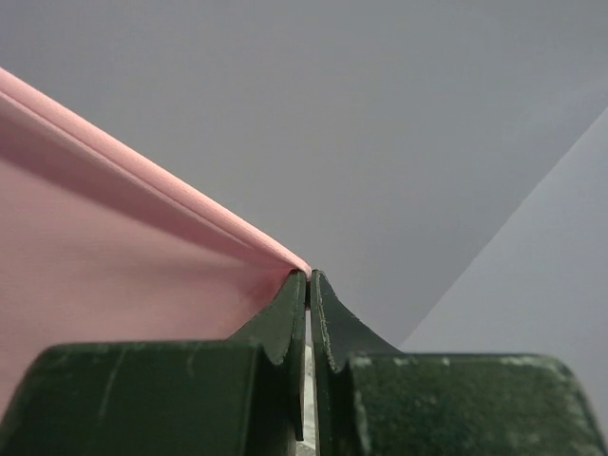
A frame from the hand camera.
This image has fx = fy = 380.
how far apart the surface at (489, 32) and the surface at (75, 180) 68.8 cm
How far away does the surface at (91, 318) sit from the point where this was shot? 17.1 cm
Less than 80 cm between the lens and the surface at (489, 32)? yes
